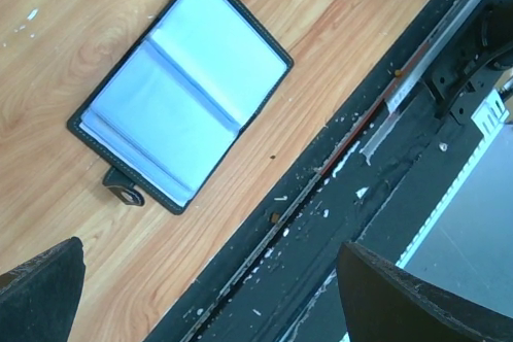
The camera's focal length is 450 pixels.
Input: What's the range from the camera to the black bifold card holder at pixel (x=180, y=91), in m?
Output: 0.318 m
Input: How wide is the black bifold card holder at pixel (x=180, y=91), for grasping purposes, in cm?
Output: 9.9 cm
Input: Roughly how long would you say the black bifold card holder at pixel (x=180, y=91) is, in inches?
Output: 6.4 in
